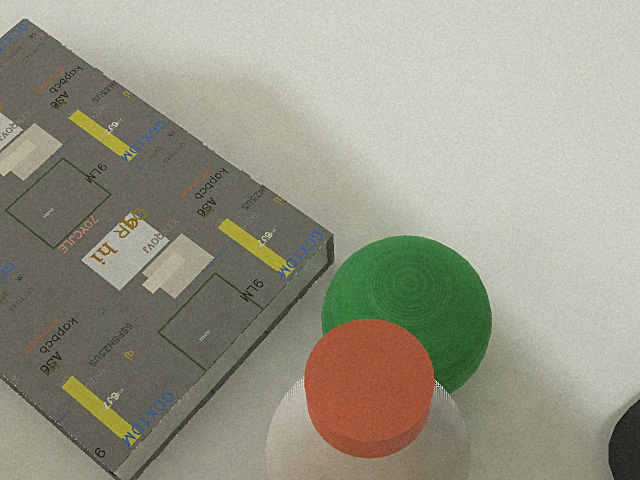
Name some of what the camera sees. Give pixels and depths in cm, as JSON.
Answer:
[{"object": "ball", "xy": [417, 301], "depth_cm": 37.3}]

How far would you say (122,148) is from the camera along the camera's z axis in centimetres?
45.7

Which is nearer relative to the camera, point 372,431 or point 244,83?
point 372,431

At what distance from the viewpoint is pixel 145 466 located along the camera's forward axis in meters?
0.413

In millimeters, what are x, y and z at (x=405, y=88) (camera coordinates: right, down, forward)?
(41, -73, 500)

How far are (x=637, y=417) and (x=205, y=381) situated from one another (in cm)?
17.3

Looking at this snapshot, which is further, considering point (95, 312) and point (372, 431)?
point (95, 312)

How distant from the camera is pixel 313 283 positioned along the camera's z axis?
450mm

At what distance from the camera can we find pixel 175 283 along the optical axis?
42.4cm

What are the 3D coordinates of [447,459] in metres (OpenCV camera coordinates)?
(0.033, 0.057, 0.268)

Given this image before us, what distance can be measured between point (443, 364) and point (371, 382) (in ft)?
0.474

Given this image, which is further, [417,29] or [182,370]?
[417,29]

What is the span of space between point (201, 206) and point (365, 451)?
0.223 meters

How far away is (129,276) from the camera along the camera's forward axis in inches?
16.78

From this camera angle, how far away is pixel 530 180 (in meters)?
0.472

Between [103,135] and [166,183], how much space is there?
0.040 metres

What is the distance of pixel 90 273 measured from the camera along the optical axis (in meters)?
0.428

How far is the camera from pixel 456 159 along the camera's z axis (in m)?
0.479
